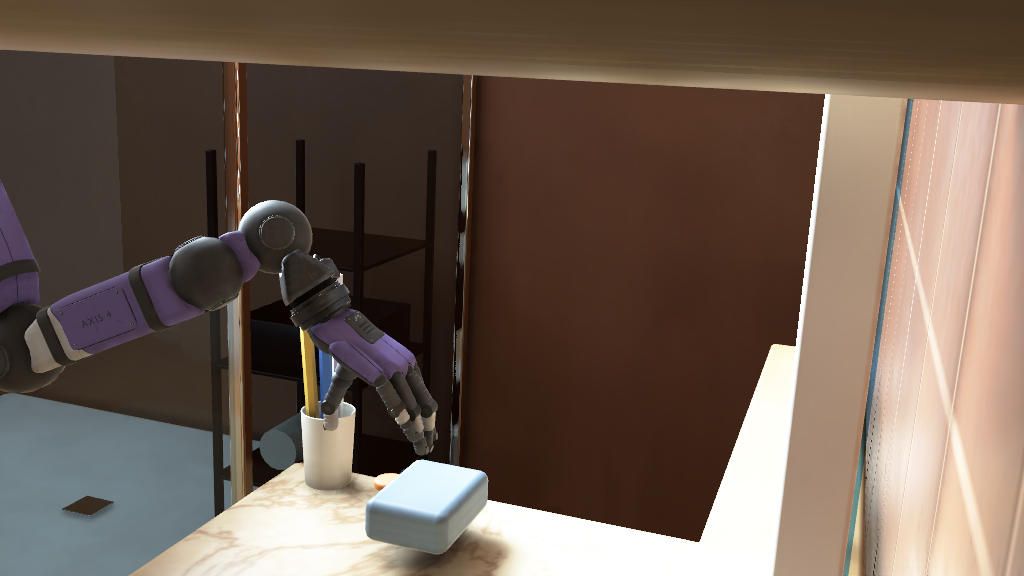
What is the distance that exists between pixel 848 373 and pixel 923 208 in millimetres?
625

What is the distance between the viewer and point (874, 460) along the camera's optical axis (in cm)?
175.1

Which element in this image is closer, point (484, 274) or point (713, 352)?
point (713, 352)

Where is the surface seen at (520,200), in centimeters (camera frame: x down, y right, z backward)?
(-26.3, 2.6, -294.4)

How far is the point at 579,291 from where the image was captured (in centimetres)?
293.9

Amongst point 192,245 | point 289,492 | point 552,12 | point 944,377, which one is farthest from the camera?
point 289,492

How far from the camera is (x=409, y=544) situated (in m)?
1.070

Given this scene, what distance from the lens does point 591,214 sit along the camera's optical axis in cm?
287.8

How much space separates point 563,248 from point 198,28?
9.379 ft

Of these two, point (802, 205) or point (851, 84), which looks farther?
point (802, 205)

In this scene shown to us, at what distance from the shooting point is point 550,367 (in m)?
3.021

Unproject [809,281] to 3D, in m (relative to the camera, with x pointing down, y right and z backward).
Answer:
(-0.005, 0.240, -0.791)

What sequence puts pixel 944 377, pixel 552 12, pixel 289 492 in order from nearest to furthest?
pixel 552 12, pixel 944 377, pixel 289 492

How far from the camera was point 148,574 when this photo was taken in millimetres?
1050

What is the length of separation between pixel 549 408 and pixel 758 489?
5.262ft

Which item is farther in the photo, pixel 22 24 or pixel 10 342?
pixel 10 342

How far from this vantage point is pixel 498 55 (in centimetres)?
7.2

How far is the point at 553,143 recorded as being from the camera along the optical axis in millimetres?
2874

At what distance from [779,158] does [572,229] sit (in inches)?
24.61

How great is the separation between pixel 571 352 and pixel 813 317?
7.214ft

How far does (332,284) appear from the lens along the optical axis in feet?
3.329

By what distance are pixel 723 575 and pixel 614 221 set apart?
1.830m

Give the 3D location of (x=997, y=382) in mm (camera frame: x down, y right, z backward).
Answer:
(54, 276, -557)
